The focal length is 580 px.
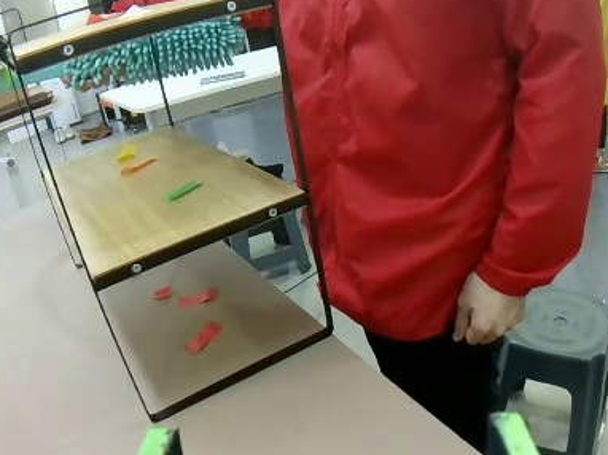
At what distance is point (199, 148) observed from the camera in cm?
69.4

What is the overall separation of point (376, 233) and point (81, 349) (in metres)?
0.37

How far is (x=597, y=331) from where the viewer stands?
1119mm

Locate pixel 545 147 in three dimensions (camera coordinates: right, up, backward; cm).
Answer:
(22.6, 7.8, -50.3)

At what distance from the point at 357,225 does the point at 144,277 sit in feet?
1.05

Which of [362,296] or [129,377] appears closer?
[129,377]

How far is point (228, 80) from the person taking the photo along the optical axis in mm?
2016

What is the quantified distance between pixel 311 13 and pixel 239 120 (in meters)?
3.90

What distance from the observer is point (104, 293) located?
74.4 centimetres

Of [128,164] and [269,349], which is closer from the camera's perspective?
[269,349]

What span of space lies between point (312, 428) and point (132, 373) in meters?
0.22

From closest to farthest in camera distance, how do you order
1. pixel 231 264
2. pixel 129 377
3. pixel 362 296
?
1. pixel 129 377
2. pixel 362 296
3. pixel 231 264

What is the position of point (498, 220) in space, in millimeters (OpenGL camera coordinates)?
(202, 9, -570)

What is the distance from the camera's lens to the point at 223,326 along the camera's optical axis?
24.79 inches

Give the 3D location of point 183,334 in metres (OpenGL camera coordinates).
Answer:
(-0.136, -0.120, -0.629)

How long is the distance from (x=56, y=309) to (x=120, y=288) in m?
0.09

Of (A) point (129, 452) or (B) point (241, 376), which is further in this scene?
(B) point (241, 376)

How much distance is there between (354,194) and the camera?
2.052 ft

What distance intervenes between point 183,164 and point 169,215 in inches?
5.51

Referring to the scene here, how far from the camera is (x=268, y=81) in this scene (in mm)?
1983

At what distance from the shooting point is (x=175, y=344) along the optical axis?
61.2 cm

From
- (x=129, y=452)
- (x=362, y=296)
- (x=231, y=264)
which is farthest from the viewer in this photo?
(x=231, y=264)

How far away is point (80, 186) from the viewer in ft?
2.14
